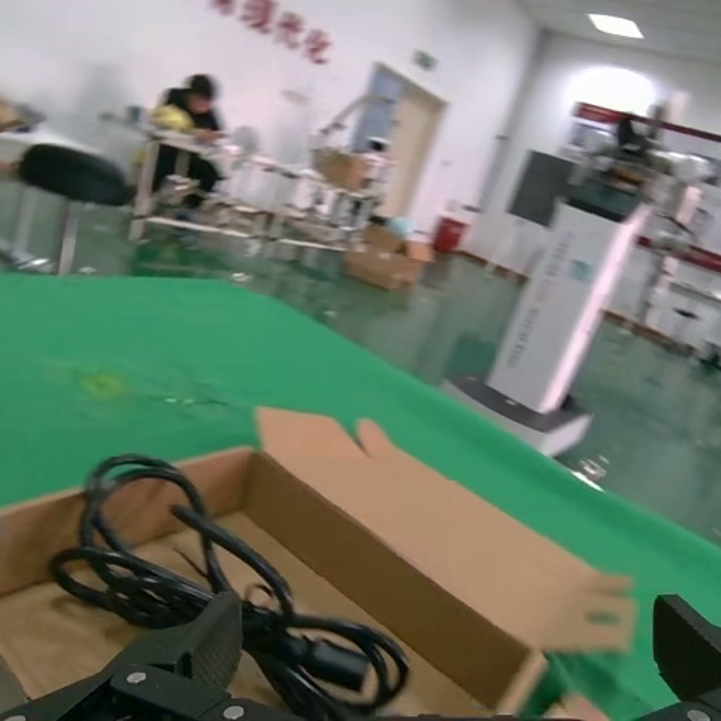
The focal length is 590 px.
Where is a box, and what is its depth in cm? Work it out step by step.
Pixel: (344, 171)
Edges: (318, 166), (366, 175)
Size in pixels = √((366 - 318)² + (175 - 166)²) = 49 px
True size ≈ 44.8 cm
Depth = focal length · true size / size in pixels = 590 · 44.8 / 49 = 539.4 cm
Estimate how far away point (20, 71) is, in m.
3.679
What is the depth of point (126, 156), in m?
4.342
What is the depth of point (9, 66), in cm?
363.2
